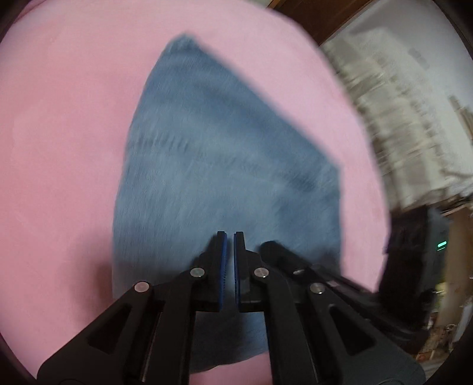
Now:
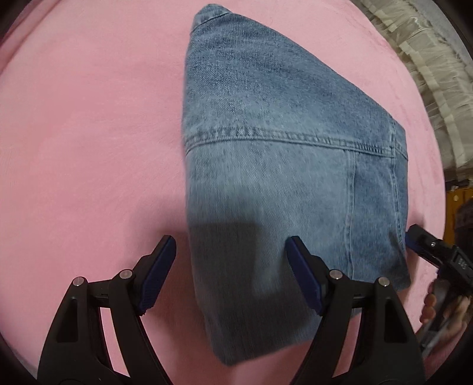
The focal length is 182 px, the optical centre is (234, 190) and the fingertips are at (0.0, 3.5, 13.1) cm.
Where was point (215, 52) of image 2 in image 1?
[173, 75]
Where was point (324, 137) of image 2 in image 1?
[253, 163]
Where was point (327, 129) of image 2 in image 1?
[258, 157]
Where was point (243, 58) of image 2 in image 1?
[194, 84]
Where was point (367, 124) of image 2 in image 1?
[300, 159]
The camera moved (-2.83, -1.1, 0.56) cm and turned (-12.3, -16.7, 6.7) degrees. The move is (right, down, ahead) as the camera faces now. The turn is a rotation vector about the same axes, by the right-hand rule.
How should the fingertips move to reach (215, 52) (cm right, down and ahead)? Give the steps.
In image 1: (173, 75)
Lens distortion: too large to triangulate
Depth by eye ≈ 13.9 cm
Right of the camera ≈ -1.9 cm
Down from the camera ≈ -13.3 cm
From the fingertips = (right, down, depth) - fingertips = (-1.9, -13.3, 13.9) - (0.0, 3.5, 13.1) = (-1.9, -16.8, 0.8) cm
Between the fingers? no
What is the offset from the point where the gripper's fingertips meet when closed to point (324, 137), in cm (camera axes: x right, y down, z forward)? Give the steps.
In image 1: (253, 163)
Lens distortion: too large to triangulate
Depth by eye ≈ 14.5 cm
Right of the camera ≈ 8.1 cm
Down from the camera ≈ -4.7 cm
From the fingertips = (right, down, depth) - fingertips = (8.1, -4.7, 14.5) - (0.0, 3.5, 13.1) = (8.1, -8.2, 1.4) cm
Between the fingers? no
